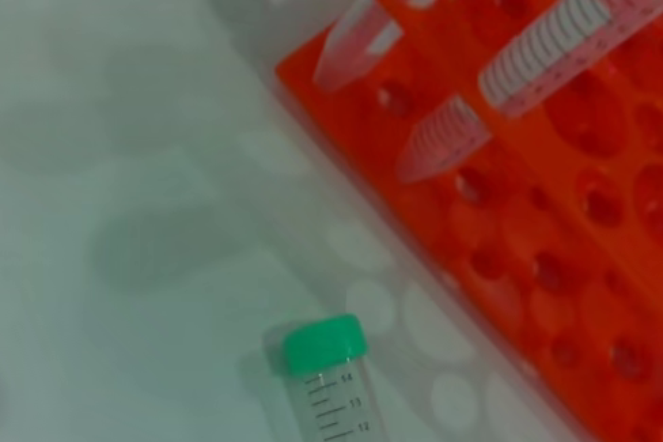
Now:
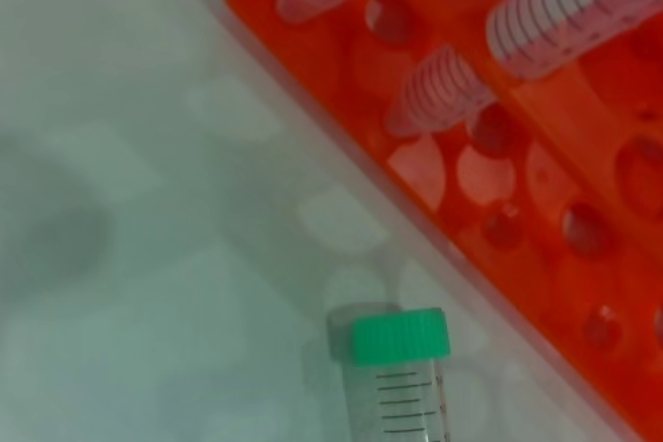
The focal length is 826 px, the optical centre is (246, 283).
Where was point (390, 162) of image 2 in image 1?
[399, 204]
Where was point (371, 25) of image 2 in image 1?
[383, 103]
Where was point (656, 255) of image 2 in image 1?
[609, 252]
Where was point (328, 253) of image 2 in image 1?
[347, 270]
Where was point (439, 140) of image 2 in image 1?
[436, 190]
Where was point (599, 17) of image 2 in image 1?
[562, 62]
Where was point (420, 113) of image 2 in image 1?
[425, 157]
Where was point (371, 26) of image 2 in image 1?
[383, 104]
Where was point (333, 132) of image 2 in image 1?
[352, 179]
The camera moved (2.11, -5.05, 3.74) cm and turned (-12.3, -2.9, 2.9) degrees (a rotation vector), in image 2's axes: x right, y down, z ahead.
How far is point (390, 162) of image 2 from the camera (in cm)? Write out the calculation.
Same point in image 1: (399, 204)
Lens distortion: small
Corrected for the turn = (399, 204) rotated by (12.3, 2.9, -2.9) degrees = (442, 7)
Disparity in y = 7 - 162 = -155 px
Pixels from centre = 7 - 283 = -276 px
Depth = (focal length × move down - pixels from centre × move ahead) / disparity = (826 × (-5.05) - (-276) × 3.74) / (-155) = (-4171.3 - (-1032.24)) / (-155) = -3139.06 / (-155) = 20.3 cm
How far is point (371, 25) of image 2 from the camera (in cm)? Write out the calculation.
Same point in image 1: (383, 103)
Lens distortion: small
Corrected for the turn = (383, 103) rotated by (12.3, 2.9, -2.9) degrees = (424, -107)
Disparity in y = -107 - 25 = -132 px
Pixels from centre = -107 - 283 = -390 px
Depth = (focal length × move down - pixels from centre × move ahead) / disparity = (826 × (-5.05) - (-390) × 3.74) / (-132) = (-4171.3 - (-1458.6)) / (-132) = -2712.7 / (-132) = 20.6 cm
